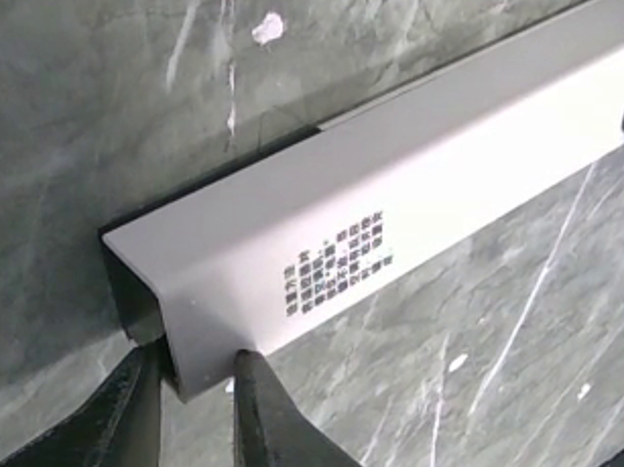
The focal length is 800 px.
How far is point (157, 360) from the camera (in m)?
0.138
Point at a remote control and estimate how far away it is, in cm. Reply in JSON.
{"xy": [399, 236], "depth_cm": 15.6}
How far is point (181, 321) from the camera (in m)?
0.133
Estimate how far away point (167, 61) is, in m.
0.138
